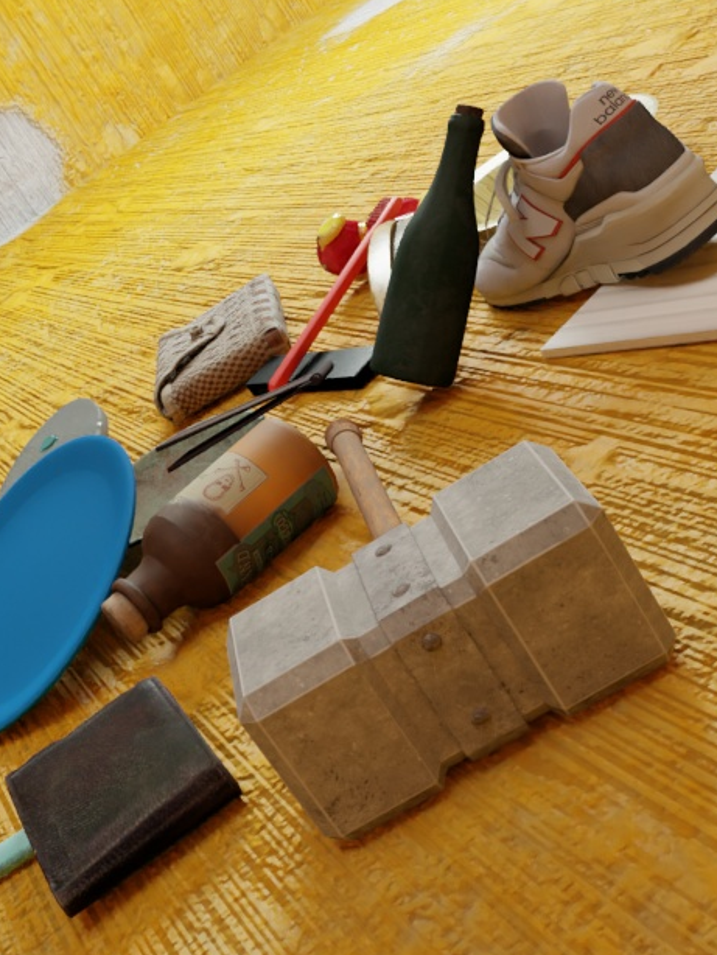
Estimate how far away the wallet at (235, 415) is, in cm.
91.9
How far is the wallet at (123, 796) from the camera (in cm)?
69.9
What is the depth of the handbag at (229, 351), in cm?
123.7
